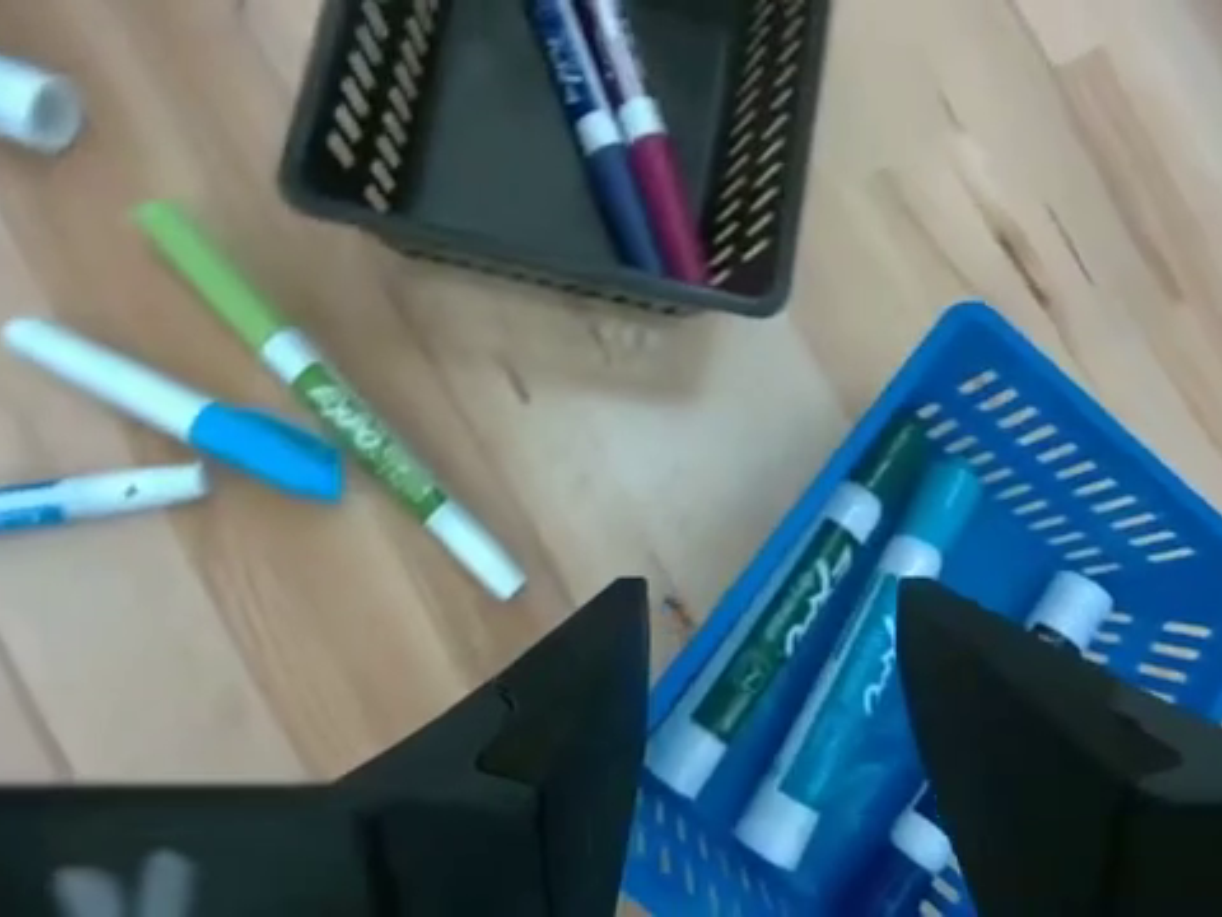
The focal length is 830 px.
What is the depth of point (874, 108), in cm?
26.4
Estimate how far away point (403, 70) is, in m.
0.215
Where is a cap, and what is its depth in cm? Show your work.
Location: (16, 100)
Opposite edges: (3, 135), (30, 66)
Span in pixels = √((30 − 3)² + (135 − 66)²) = 74 px
Physical span ≈ 1.8 cm
Depth = focal length × physical span / span in pixels = 830 × 1.8 / 74 = 20.2 cm
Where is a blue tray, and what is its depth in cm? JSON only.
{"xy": [1090, 510], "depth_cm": 22.4}
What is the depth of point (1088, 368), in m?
0.268
